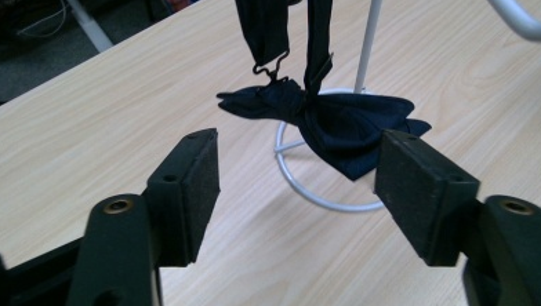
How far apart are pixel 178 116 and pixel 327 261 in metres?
0.211

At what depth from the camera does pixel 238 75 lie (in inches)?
13.81

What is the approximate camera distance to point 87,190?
0.289 meters

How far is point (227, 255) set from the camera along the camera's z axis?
24.7 cm

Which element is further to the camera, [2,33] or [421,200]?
[2,33]

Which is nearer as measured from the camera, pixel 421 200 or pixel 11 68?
pixel 421 200

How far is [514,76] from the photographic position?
0.318 metres

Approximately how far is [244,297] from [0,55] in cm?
182.6

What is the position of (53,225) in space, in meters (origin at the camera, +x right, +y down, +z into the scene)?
(-0.196, 0.065, 0.274)

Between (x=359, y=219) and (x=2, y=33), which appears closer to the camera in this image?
(x=359, y=219)

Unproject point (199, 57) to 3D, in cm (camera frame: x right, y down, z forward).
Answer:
(-8.8, -11.9, 37.2)

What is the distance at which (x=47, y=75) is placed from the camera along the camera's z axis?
1.347 metres

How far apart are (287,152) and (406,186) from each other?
0.204 meters

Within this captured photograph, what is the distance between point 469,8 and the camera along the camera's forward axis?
1.245 feet

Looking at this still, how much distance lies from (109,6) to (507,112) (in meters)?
1.808

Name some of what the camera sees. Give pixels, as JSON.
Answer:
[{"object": "dark blue bow tie", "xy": [331, 120]}]

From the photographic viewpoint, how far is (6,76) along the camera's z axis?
1.363m

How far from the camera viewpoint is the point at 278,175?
28.0cm
